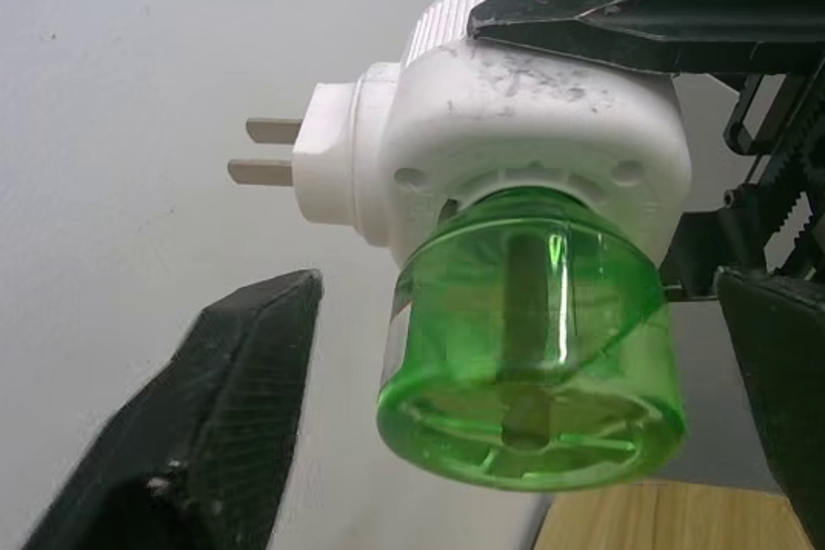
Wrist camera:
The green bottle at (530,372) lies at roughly 0.08 meters from the camera.
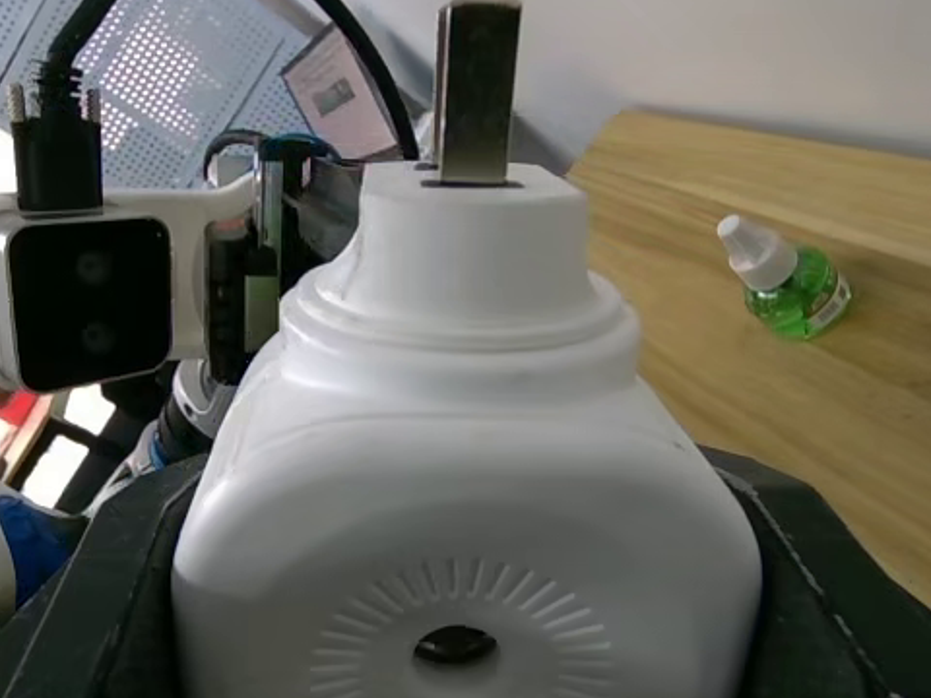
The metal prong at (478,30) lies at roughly 0.07 meters from the camera.
